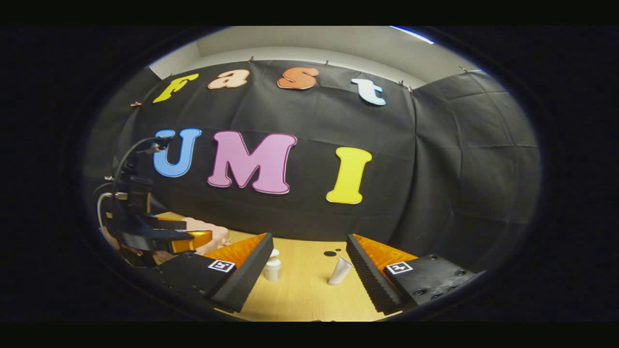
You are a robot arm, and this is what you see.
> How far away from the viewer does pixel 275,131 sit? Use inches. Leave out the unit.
21.0
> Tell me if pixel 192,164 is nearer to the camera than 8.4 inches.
No.
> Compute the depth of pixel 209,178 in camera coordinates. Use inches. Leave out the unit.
21.5
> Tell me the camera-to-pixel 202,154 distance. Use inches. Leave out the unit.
21.1
